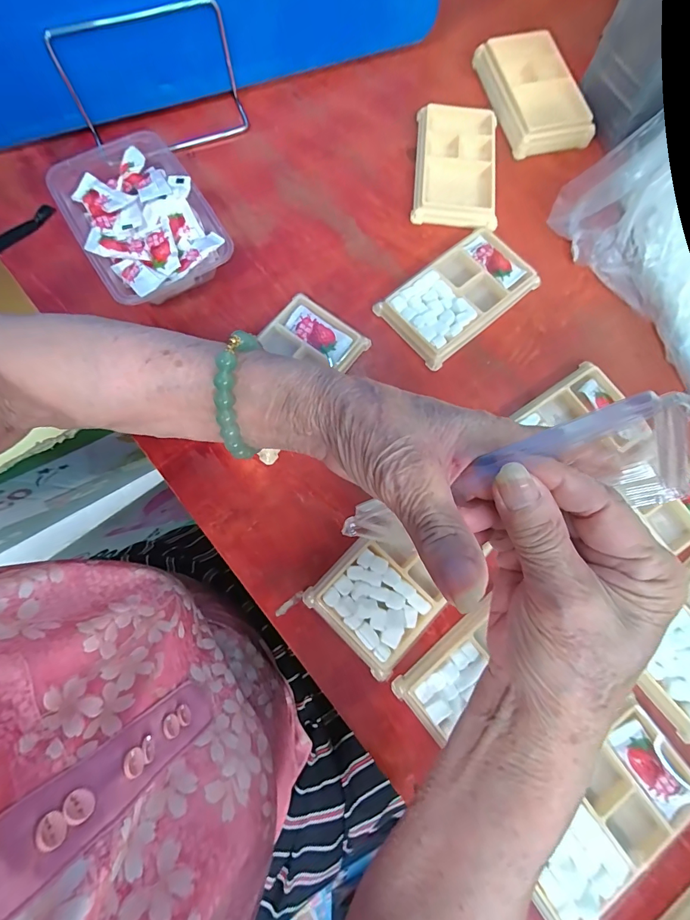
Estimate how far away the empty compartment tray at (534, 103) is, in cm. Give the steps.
Endpoints: (507, 35), (560, 151)
True span ≈ 13.3 cm
Apparent span = √((560 − 507)² + (151 − 35)²) = 128 px
Focal length ≈ 400 px
Distance from the camera = focal length × true span ÷ apparent span = 400 × 13.3 ÷ 128 = 41.6 cm
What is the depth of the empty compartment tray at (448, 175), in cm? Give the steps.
Endpoints: (453, 105), (453, 226)
True span ≈ 11.9 cm
Apparent span = 226 − 105 = 121 px
Distance from the camera = focal length × true span ÷ apparent span = 400 × 11.9 ÷ 121 = 39.3 cm
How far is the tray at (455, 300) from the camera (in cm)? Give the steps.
Endpoints: (403, 340), (512, 250)
True span ≈ 12.8 cm
Apparent span = √((512 − 403)² + (340 − 250)²) = 141 px
Distance from the camera = focal length × true span ÷ apparent span = 400 × 12.8 ÷ 141 = 36.3 cm
